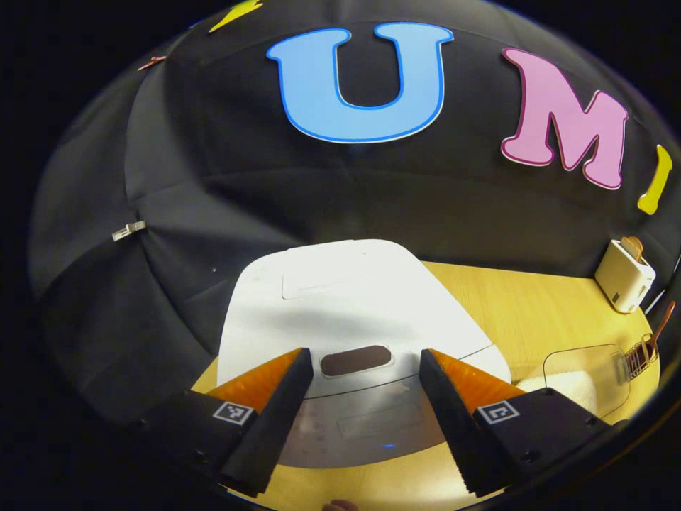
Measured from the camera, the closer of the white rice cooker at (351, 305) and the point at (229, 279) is the white rice cooker at (351, 305).
